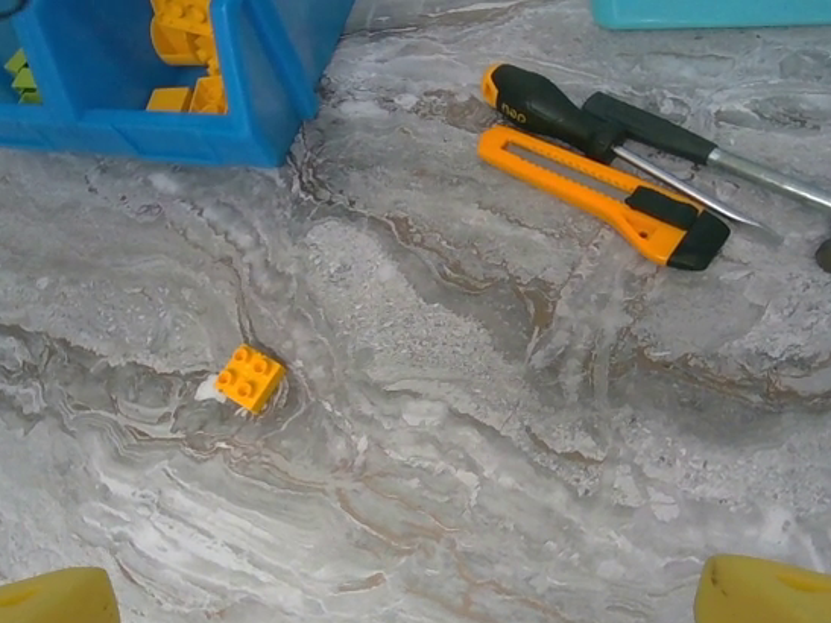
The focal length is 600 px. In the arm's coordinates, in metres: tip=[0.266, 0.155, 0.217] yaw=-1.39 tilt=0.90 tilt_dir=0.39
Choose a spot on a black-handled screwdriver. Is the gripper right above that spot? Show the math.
Black-handled screwdriver: at (517, 91)
Where the gripper would land: (523, 620)
Offset right in the picture ≈ 0.031 m
Offset up in the picture ≈ 0.288 m
Picture right, in the arm's axes = (cos(yaw), sin(yaw)) = (cos(-1.39), sin(-1.39)) = (0.180, -0.984)
Picture up, in the arm's axes = (-sin(yaw), cos(yaw)) = (0.984, 0.180)
Move = offset right × picture right + offset up × picture up = 0.031 × (0.180, -0.984) + 0.288 × (0.984, 0.180) = (0.289, 0.021) m
Goal = tip + move = (0.266, 0.155) + (0.289, 0.021) = (0.555, 0.176) m
Length of the move = √(0.289² + 0.021²) = 0.290 m
Lined up (within 0.02 m)? 0.290 ≥ 0.02, so no
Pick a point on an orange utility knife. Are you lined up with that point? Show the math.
Orange utility knife: at (673, 231)
Where the gripper would land: (523, 620)
Offset right in the picture ≈ 0.100 m
Offset up in the picture ≈ 0.183 m
Picture right, in the arm's axes = (cos(yaw), sin(yaw)) = (cos(-1.39), sin(-1.39)) = (0.180, -0.984)
Picture up, in the arm's axes = (-sin(yaw), cos(yaw)) = (0.984, 0.180)
Move = offset right × picture right + offset up × picture up = 0.100 × (0.180, -0.984) + 0.183 × (0.984, 0.180) = (0.198, -0.065) m
Goal = tip + move = (0.266, 0.155) + (0.198, -0.065) = (0.464, 0.090) m
Length of the move = √(0.198² + (-0.065)²) = 0.208 m
Lined up (within 0.02 m)? 0.208 ≥ 0.02, so no
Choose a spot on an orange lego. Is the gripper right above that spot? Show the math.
Orange lego: at (251, 376)
Where the gripper would land: (523, 620)
Offset right in the picture ≈ -0.140 m
Offset up in the picture ≈ 0.134 m
Picture right, in the arm's axes = (cos(yaw), sin(yaw)) = (cos(-1.39), sin(-1.39)) = (0.180, -0.984)
Picture up, in the arm's axes = (-sin(yaw), cos(yaw)) = (0.984, 0.180)
Move = offset right × picture right + offset up × picture up = -0.140 × (0.180, -0.984) + 0.134 × (0.984, 0.180) = (0.107, 0.162) m
Goal = tip + move = (0.266, 0.155) + (0.107, 0.162) = (0.373, 0.317) m
Length of the move = √(0.107² + 0.162²) = 0.194 m
Lined up (within 0.02 m)? 0.194 ≥ 0.02, so no
